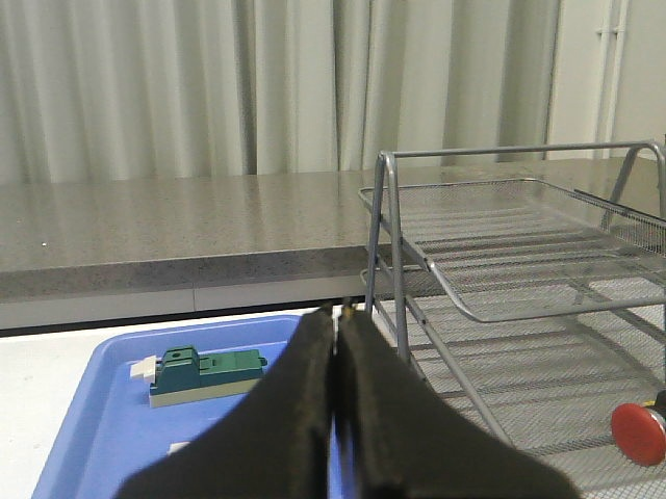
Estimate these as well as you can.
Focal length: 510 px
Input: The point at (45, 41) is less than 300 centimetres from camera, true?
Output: Yes.
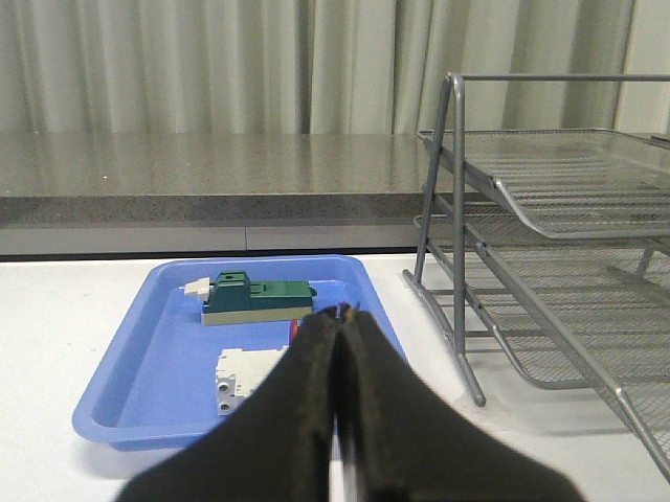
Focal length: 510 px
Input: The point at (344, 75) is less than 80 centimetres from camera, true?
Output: No.
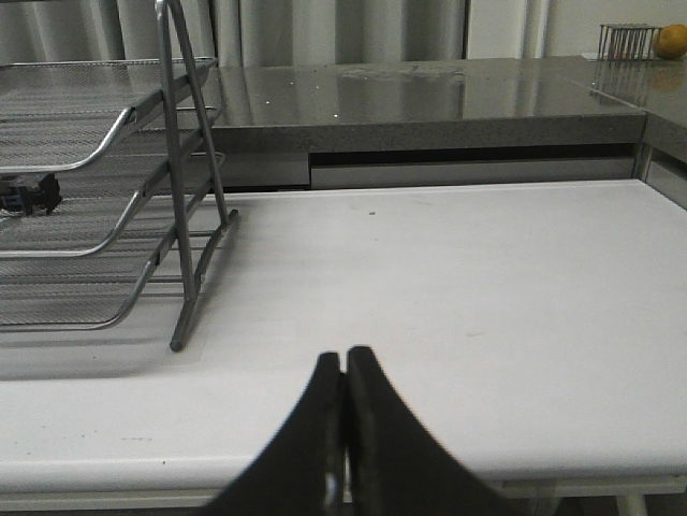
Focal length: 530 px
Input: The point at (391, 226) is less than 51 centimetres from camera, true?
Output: No.
